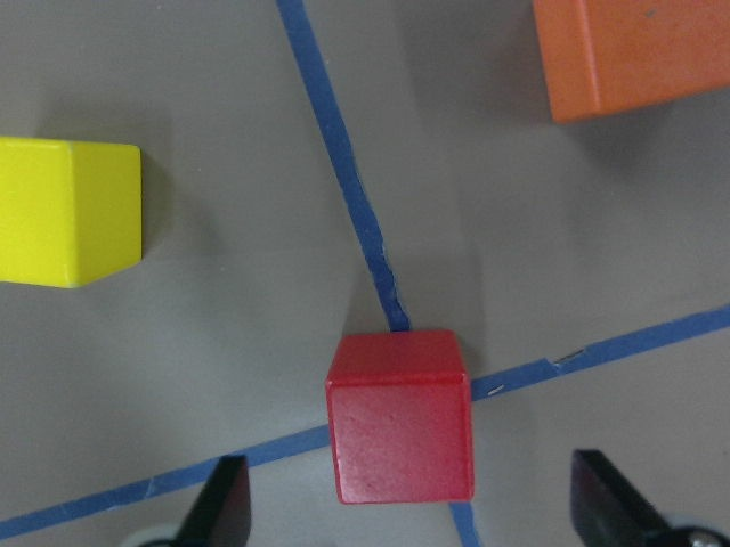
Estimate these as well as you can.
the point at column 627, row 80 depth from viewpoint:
15.5 centimetres
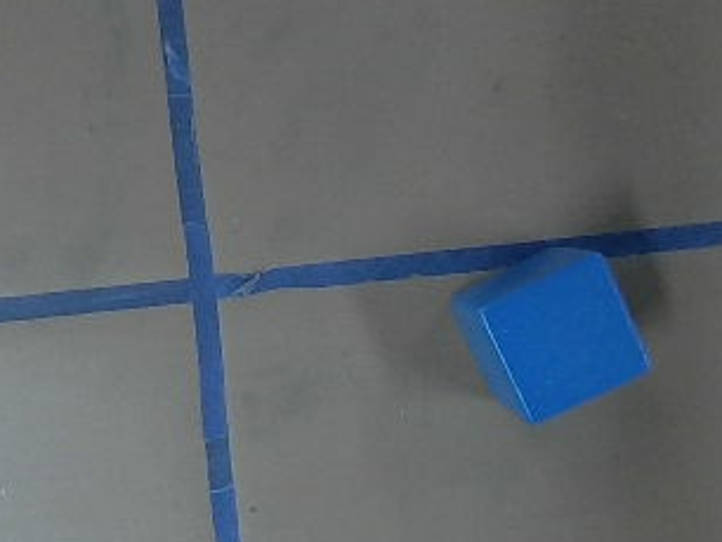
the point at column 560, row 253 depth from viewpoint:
43.7 centimetres
